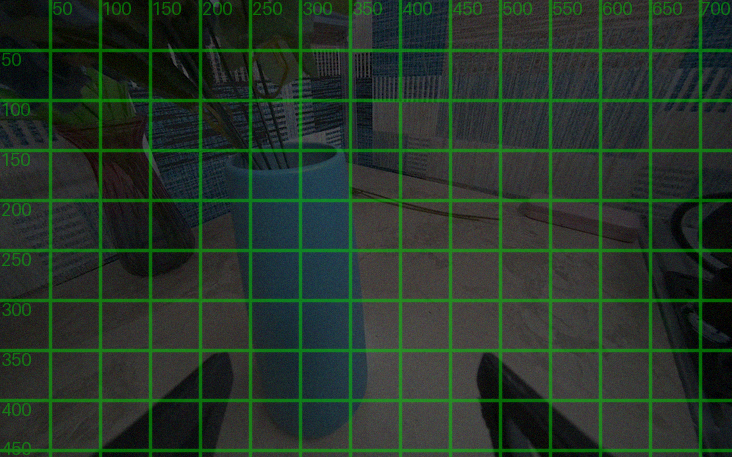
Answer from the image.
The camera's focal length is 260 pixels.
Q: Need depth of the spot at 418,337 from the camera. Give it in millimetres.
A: 301 mm.
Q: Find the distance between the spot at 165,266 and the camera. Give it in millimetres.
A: 408 mm.
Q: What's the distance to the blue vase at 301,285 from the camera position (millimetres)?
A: 154 mm.
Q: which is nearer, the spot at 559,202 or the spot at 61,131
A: The spot at 61,131.
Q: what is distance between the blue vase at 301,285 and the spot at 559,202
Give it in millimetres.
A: 576 mm.
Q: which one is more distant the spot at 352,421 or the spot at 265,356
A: The spot at 352,421.
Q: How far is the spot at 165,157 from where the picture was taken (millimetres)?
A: 510 mm.
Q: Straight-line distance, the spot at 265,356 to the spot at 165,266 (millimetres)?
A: 324 mm.
